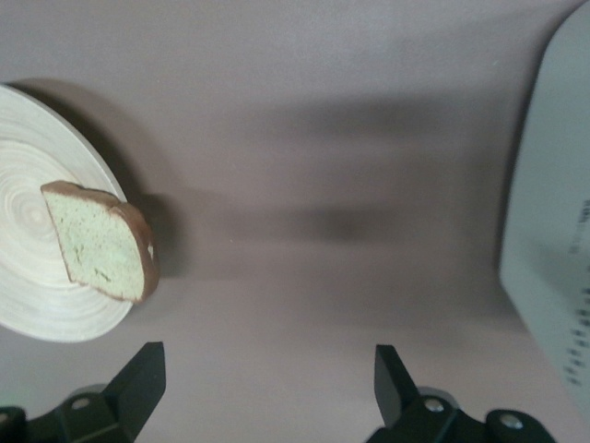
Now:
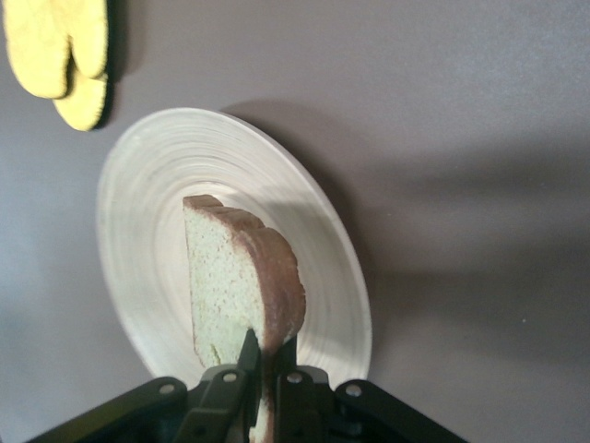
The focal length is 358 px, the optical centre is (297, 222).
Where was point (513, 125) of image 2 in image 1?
[218, 132]
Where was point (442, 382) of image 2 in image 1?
[193, 282]
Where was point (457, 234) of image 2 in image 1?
[195, 192]
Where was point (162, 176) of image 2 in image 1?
out of view
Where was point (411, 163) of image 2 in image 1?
[167, 146]
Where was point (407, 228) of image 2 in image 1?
[167, 186]
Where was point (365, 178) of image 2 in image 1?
[140, 152]
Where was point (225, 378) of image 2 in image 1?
on the gripper
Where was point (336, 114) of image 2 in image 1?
[118, 106]
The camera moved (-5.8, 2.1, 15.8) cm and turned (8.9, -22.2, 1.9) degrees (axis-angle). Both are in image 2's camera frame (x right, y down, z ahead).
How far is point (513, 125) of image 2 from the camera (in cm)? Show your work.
In image 1: (218, 132)
Lens distortion: small
Corrected for the turn = (218, 132) rotated by (-8.9, 22.2, -1.9) degrees = (357, 191)
Disparity in x = 357 − 513 = -156 px
Pixels from centre = 357 − 297 = 60 px
Depth = (focal length × move right − pixels from centre × move ahead) / disparity = (358 × (-5.8) − 60 × 15.8) / (-156) = (-2076.4 − 948) / (-156) = -3024.4 / (-156) = 19.4 cm
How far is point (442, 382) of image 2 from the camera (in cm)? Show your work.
In image 1: (193, 282)
Lens distortion: small
Corrected for the turn = (193, 282) rotated by (-8.9, 22.2, -1.9) degrees = (337, 340)
Disparity in x = 337 − 442 = -105 px
Pixels from centre = 337 − 297 = 40 px
Depth = (focal length × move right − pixels from centre × move ahead) / disparity = (358 × (-5.8) − 40 × 15.8) / (-105) = (-2076.4 − 632) / (-105) = -2708.4 / (-105) = 25.8 cm
